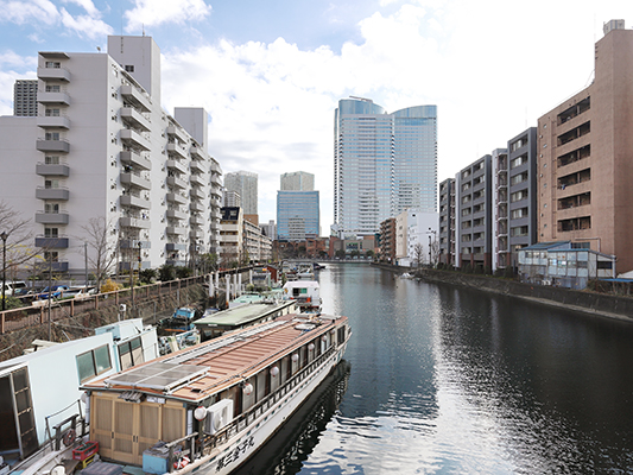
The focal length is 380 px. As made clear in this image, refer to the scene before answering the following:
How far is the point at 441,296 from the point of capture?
6456 centimetres

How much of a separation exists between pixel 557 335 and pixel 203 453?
3346cm

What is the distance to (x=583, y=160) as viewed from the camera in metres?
53.1

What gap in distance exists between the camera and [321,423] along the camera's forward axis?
17357mm

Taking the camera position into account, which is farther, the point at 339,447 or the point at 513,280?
the point at 513,280

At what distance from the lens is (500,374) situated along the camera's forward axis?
76.4 feet

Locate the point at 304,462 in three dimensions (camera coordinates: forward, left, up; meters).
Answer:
(14.11, 0.43, -8.35)

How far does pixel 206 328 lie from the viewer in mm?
23921

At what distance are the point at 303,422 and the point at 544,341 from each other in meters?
24.1

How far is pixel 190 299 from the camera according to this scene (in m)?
48.4

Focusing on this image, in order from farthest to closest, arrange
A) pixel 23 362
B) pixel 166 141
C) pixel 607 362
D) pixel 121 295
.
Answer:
pixel 166 141 → pixel 121 295 → pixel 607 362 → pixel 23 362

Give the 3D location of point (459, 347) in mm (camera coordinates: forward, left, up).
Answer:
(30178, -11461, -8833)

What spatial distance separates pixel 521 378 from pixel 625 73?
152 feet

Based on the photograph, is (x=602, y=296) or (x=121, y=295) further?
(x=602, y=296)

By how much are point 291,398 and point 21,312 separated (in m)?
15.4

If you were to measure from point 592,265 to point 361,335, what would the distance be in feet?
110

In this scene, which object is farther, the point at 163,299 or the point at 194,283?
the point at 194,283

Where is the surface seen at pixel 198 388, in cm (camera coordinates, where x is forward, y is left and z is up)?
(1117, 341, -441)

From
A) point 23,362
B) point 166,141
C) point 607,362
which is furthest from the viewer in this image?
point 166,141

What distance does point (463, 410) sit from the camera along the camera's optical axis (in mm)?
18365

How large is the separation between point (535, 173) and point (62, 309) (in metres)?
72.1

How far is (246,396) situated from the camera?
13281 millimetres

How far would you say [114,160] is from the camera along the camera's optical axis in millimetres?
50515
